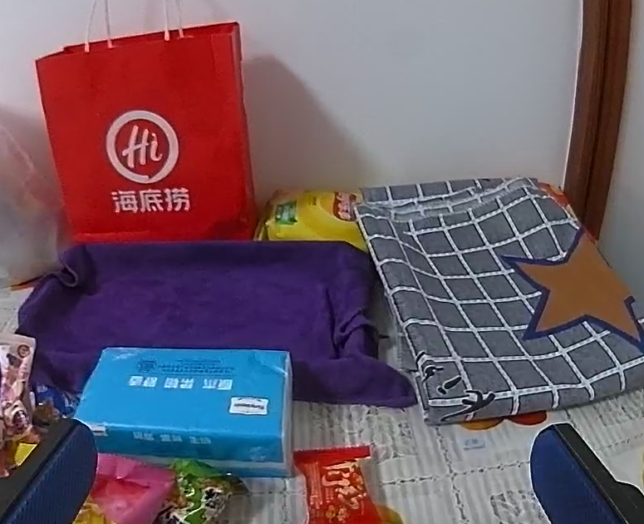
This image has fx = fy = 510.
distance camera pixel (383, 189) 63.9 cm
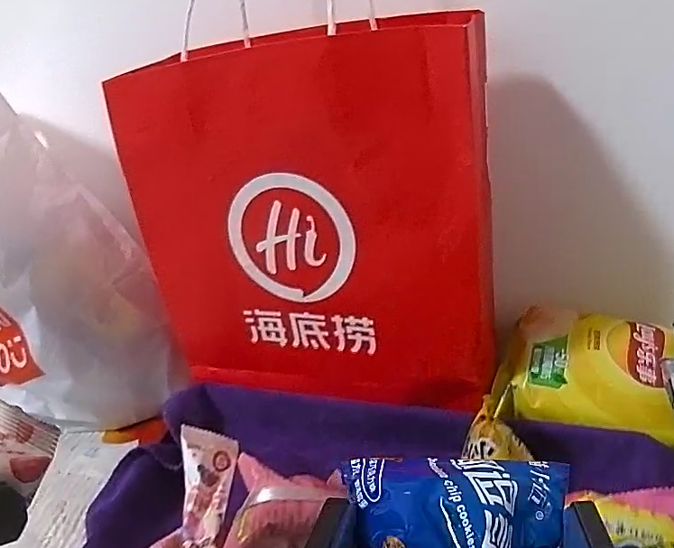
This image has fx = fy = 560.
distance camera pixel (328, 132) 28.9 cm
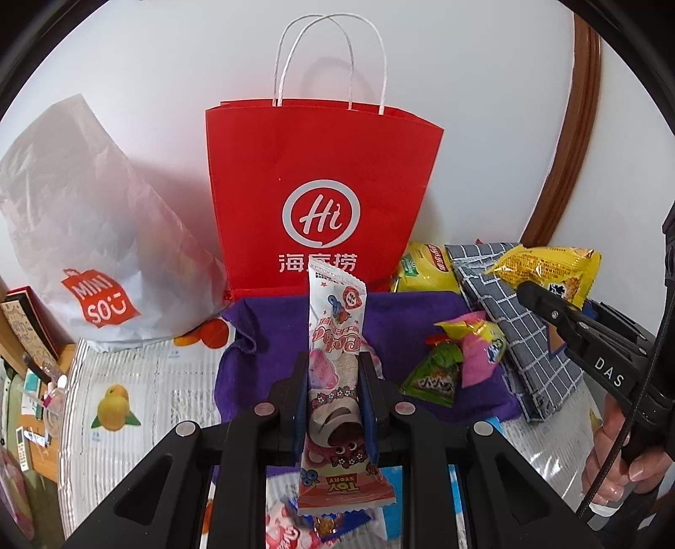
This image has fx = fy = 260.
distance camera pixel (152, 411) 23.0 cm
